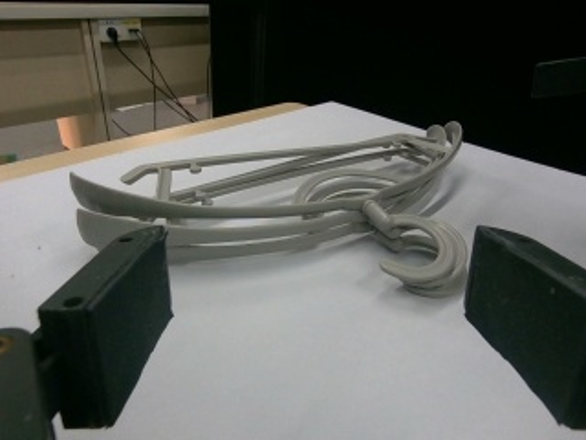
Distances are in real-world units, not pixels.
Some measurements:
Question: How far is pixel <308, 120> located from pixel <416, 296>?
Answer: approximately 39.7 centimeters

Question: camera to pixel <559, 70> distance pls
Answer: approximately 28.8 centimeters

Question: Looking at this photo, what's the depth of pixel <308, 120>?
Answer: approximately 62.1 centimeters

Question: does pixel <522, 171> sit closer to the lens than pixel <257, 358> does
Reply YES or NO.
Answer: NO

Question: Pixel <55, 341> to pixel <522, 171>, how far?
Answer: approximately 55.0 centimeters

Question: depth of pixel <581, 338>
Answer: approximately 6.8 centimeters

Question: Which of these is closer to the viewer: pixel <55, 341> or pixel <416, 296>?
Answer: pixel <55, 341>

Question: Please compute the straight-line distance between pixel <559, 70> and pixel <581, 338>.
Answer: approximately 29.2 centimeters

